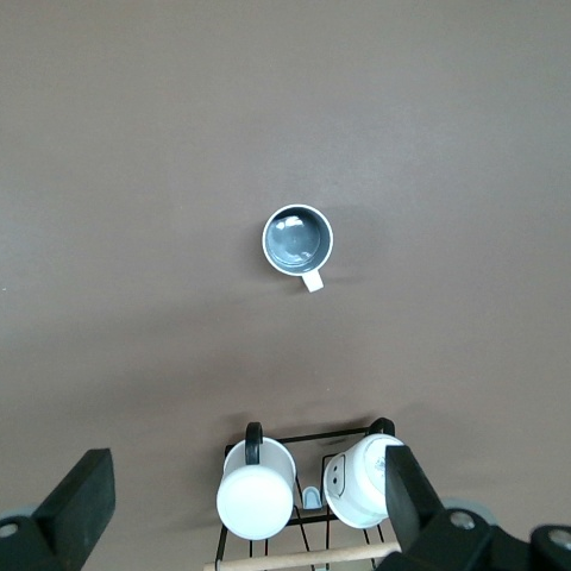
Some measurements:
Question: Keeping the mug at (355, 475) still, would the gripper need to go left to be in line with it? Return a boolean.
Answer: false

Question: Left or right: which way does the mug travel to reach the cup in this shot?
Answer: left

Question: Would going 30in forward take the gripper's fingertips beyond the cup? Return a boolean.
Answer: true

